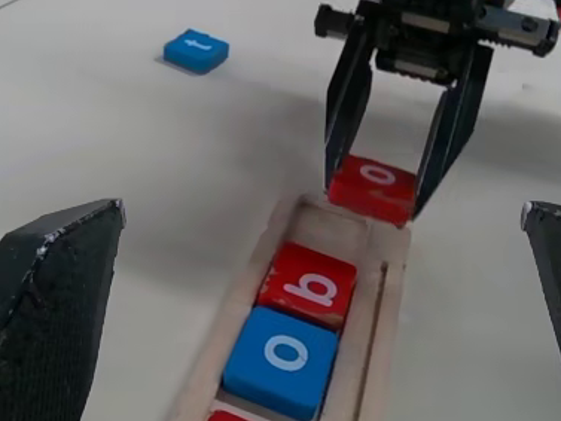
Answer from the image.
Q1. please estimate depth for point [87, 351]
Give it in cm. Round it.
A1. 9 centimeters

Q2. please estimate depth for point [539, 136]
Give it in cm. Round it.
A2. 38 centimeters

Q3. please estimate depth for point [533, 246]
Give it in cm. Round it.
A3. 10 centimeters

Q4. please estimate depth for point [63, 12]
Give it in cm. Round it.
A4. 39 centimeters

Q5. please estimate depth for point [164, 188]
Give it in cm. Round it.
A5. 27 centimeters

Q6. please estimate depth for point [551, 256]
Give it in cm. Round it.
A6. 10 centimeters

